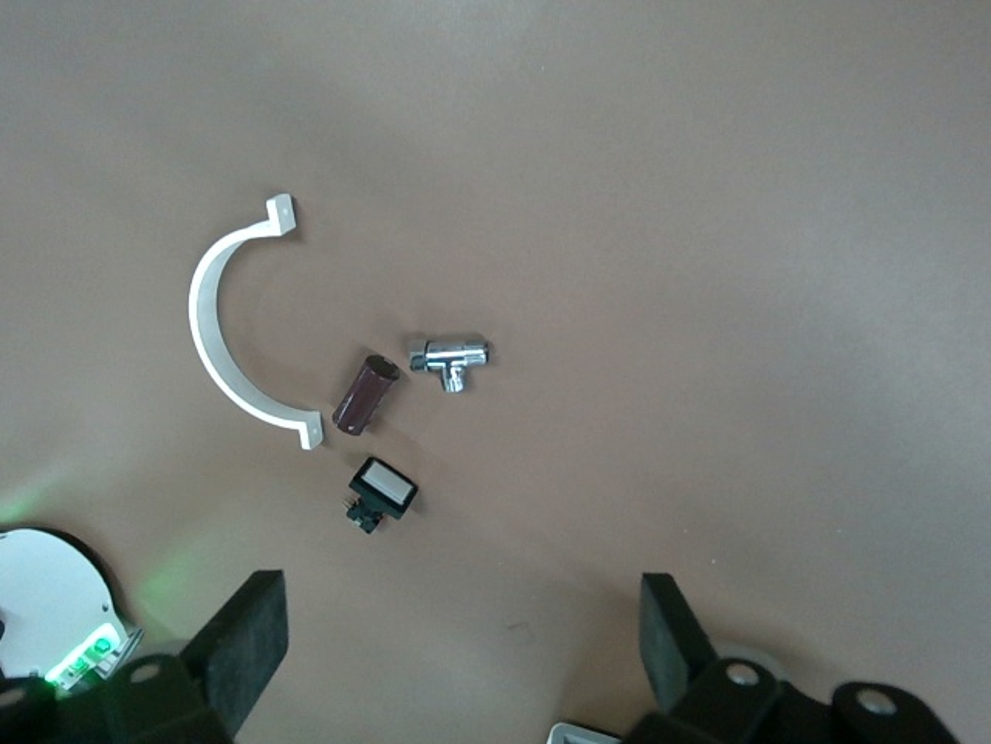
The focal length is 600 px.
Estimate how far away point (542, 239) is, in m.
0.42
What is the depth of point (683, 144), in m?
0.38
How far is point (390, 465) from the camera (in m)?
0.51
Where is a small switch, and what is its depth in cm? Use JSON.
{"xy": [381, 493], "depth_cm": 48.4}
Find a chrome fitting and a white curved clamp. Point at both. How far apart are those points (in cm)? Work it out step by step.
Chrome fitting: at (449, 360), depth: about 44.3 cm
White curved clamp: at (206, 321), depth: about 47.9 cm
Difference in the image plane: about 20.1 cm
Depth difference = 47.9 - 44.3 = 3.6 cm
Total distance = sqrt(difference in the image plane^2 + depth difference^2) = sqrt(20.1^2 + 3.6^2) = 20.4 cm
